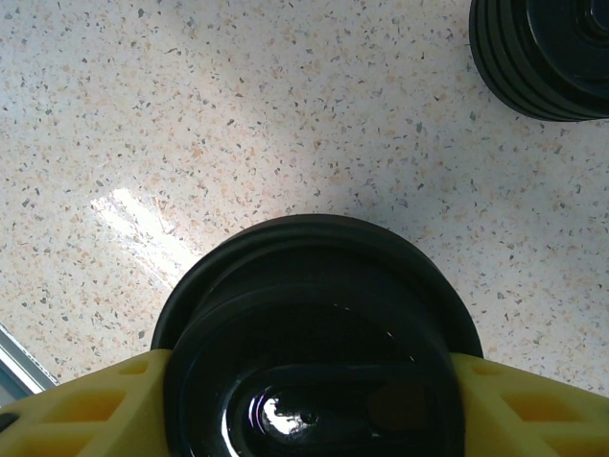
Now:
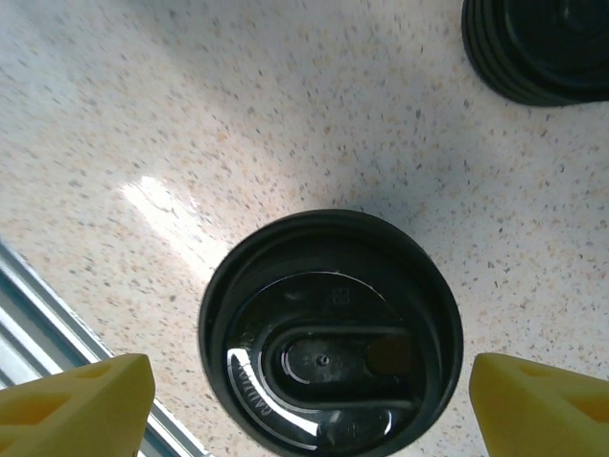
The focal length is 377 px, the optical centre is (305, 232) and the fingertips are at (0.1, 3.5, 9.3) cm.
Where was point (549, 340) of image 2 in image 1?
[565, 379]
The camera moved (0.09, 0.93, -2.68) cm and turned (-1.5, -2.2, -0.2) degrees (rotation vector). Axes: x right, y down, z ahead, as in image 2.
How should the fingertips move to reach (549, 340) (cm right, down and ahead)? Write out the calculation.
Same point in image 1: (565, 379)
Lens distortion: small
With the camera's turn undone = (565, 379) rotated by (1.5, 2.2, 0.2) degrees = (584, 373)
Parallax in x = 584 − 549 = 35 px
Pixels from centre = 584 − 305 = 279 px
Depth = (focal length × move right − pixels from centre × move ahead) / parallax = (377 × 0.09 − 279 × (-2.68)) / 35 = (33.93 − (-747.72)) / 35 = 781.65 / 35 = 22.3 cm
Right of the camera ≈ 14.6 cm
Down from the camera ≈ 6.5 cm
Offset = (right, down, depth) − fingertips = (14.6, 6.5, 22.3) − (0.1, 3.5, 9.3) = (14.5, 3.0, 13.0) cm
Would closing now pinch that exact spot? no
